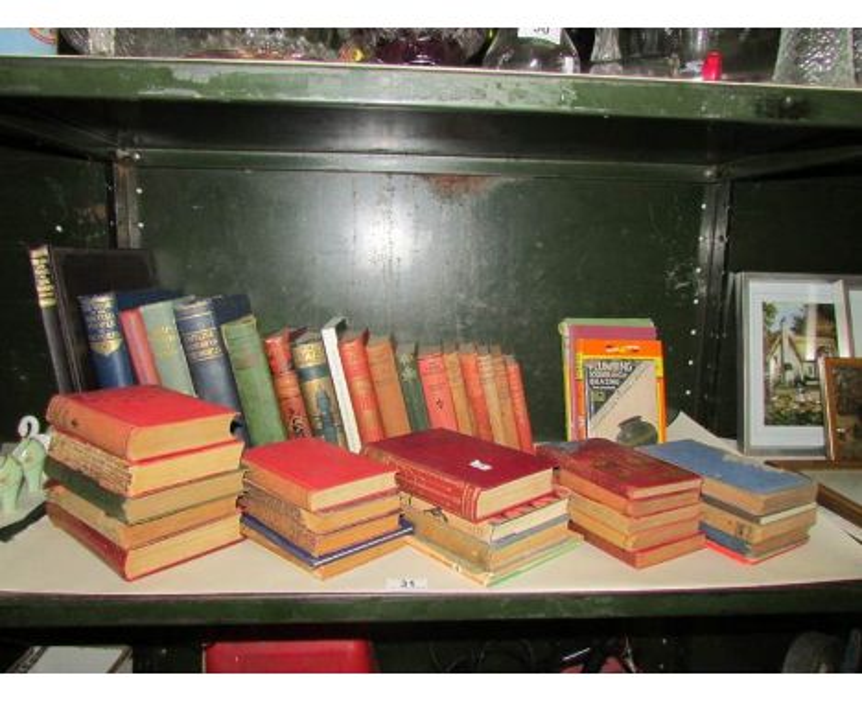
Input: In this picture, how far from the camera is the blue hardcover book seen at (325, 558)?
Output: About 0.834 metres.
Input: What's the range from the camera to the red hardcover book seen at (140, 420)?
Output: About 0.805 metres.
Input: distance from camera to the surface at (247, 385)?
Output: About 0.971 metres.
